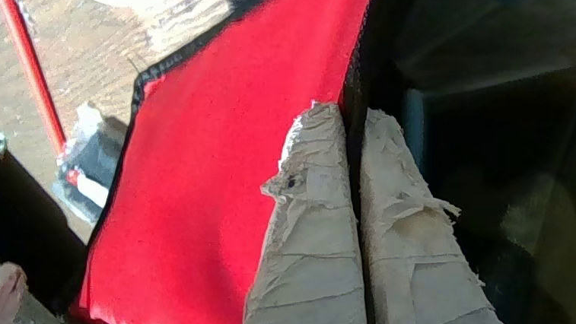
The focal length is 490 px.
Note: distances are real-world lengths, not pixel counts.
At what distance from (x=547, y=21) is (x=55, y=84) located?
441mm

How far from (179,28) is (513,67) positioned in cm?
21.1

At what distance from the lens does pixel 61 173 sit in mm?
584

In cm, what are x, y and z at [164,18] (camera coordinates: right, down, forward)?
(-8.4, -9.7, 33.2)

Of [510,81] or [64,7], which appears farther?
[64,7]

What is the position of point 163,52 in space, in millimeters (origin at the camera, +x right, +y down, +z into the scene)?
(-90, -79, 354)

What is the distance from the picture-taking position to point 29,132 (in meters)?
0.592

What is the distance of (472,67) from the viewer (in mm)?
234

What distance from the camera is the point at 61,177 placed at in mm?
596

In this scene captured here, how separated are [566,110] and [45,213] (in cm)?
69.3

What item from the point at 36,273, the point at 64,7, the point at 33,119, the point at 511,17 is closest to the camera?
the point at 511,17

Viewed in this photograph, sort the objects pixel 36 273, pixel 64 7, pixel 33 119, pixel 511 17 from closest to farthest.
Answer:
pixel 511 17 → pixel 64 7 → pixel 33 119 → pixel 36 273

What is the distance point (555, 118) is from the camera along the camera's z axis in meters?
0.228

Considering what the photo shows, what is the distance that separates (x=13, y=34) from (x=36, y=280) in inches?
15.44

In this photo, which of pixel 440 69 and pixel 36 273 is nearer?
pixel 440 69

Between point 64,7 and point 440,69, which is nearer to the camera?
point 440,69

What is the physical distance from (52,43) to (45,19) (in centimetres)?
2.5

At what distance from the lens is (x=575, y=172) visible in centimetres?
23.3

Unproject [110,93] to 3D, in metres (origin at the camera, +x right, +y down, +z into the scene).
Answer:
(-0.158, -0.061, 0.438)

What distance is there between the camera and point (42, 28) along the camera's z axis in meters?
0.433

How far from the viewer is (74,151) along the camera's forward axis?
20.86 inches

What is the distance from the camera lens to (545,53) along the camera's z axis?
0.707ft

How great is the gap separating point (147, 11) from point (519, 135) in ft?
0.828
